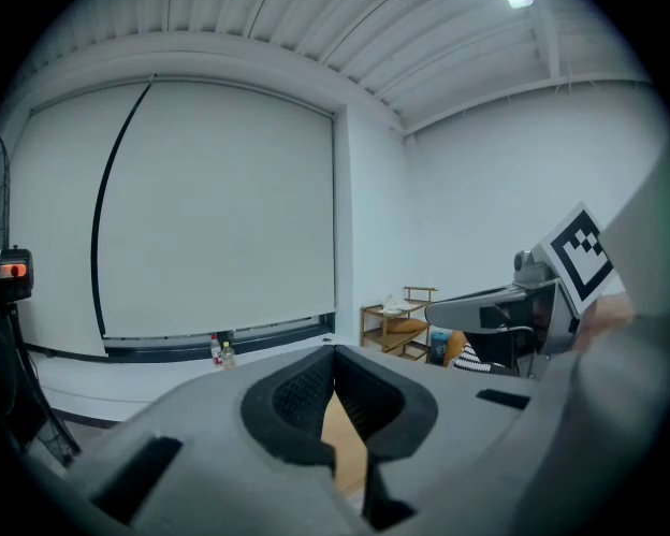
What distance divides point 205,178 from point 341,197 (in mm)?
1046

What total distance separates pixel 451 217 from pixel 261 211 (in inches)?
73.72

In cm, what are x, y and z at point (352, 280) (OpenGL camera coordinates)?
(14.1, -10.3, -128.2)

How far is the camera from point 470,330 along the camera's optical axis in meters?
0.12

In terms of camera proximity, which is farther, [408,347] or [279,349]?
[408,347]

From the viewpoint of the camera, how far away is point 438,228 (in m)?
1.66

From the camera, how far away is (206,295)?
2.801ft

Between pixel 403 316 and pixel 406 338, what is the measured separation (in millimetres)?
476

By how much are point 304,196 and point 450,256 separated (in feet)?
5.30

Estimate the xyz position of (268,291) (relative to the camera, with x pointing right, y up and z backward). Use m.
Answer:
(-0.468, -0.168, -1.096)

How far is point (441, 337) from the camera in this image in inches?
56.30

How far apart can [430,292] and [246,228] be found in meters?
1.68

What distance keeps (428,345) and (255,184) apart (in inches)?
86.28

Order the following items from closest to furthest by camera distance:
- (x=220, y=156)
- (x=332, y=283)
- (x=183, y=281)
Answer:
(x=183, y=281), (x=220, y=156), (x=332, y=283)

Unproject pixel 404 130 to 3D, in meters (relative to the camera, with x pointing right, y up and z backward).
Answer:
(0.916, 1.810, -1.669)

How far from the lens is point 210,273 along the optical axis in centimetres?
86.9

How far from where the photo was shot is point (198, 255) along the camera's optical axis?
0.82m

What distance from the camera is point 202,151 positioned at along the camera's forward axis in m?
0.77

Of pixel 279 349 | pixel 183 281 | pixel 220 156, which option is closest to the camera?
pixel 183 281

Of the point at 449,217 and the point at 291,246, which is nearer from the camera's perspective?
the point at 291,246

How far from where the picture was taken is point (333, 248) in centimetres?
142.1

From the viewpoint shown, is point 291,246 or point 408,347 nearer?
point 291,246

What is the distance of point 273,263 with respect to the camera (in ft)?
3.65
